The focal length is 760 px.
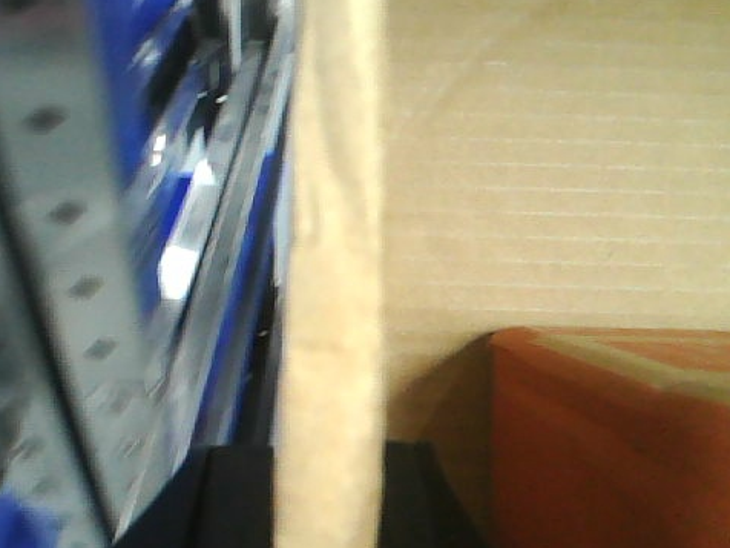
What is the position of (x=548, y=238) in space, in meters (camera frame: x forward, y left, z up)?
(0.262, -0.061, 0.012)

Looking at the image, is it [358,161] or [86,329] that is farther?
[86,329]

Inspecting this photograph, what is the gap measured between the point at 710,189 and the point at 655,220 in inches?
0.83

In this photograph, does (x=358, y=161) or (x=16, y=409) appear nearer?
(x=358, y=161)

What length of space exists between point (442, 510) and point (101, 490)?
467 millimetres

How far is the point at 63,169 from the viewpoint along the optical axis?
0.340 meters

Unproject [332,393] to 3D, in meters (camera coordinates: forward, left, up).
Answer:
(0.076, 0.003, -0.012)

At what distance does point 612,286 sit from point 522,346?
0.167ft

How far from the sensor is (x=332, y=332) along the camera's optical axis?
0.251 ft

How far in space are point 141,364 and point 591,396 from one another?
0.982ft

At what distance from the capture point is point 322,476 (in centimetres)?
7.4

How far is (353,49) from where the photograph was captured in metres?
0.078

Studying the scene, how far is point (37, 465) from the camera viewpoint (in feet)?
1.547

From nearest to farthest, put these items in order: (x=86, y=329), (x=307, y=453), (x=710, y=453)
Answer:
(x=307, y=453) → (x=710, y=453) → (x=86, y=329)

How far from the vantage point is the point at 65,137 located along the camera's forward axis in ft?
1.080

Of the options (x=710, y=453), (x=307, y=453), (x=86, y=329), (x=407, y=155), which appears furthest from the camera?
(x=86, y=329)

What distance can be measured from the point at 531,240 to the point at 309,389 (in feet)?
0.643

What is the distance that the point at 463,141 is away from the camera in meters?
0.256

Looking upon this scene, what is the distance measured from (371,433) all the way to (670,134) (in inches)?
8.74

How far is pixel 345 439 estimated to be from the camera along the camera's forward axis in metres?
0.075

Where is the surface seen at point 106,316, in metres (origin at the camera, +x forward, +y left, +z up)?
(0.408, 0.142, -0.024)

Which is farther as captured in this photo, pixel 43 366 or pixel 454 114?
pixel 43 366

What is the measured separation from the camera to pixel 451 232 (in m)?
0.259
